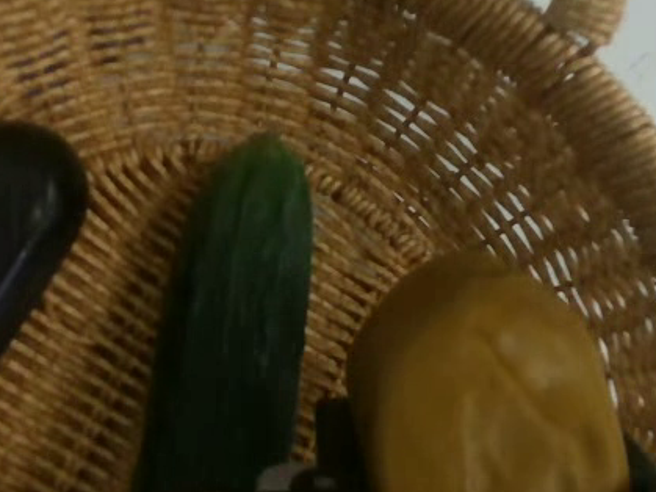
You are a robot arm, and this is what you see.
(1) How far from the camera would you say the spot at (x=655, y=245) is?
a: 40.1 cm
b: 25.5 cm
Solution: b
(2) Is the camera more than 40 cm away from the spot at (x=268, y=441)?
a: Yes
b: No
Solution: b
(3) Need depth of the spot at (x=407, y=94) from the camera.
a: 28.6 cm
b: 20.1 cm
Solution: a
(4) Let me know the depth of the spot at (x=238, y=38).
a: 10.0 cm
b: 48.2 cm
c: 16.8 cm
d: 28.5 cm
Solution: d
